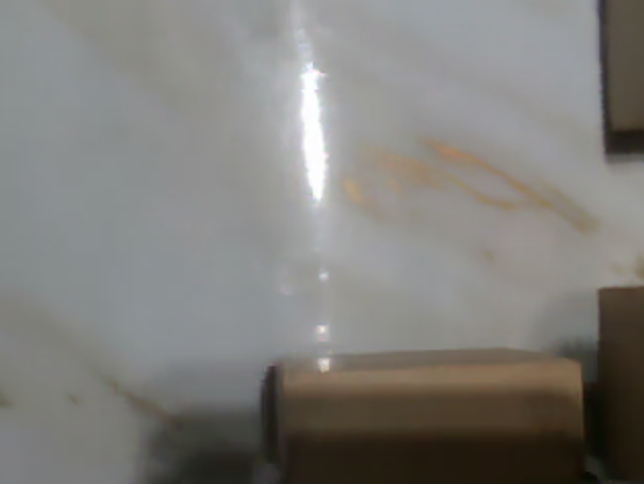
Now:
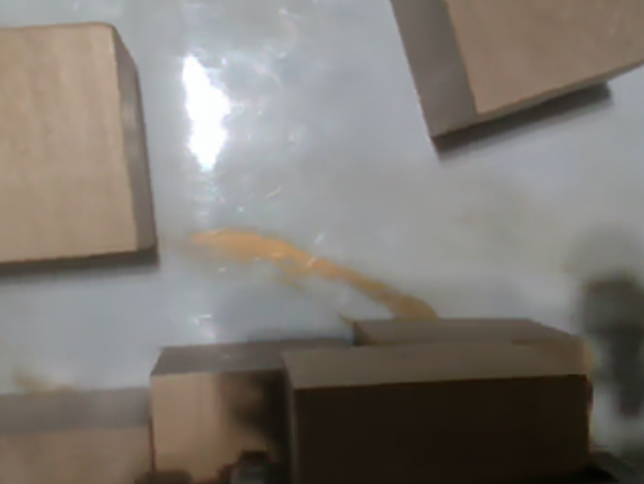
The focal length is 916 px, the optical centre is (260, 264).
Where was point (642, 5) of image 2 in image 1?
out of view
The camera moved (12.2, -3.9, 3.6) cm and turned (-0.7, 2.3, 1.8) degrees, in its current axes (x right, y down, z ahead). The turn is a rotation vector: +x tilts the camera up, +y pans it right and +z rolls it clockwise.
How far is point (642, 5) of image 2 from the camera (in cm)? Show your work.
Same point in image 1: out of view, so can't triangulate
Depth by eye: about 24.0 cm
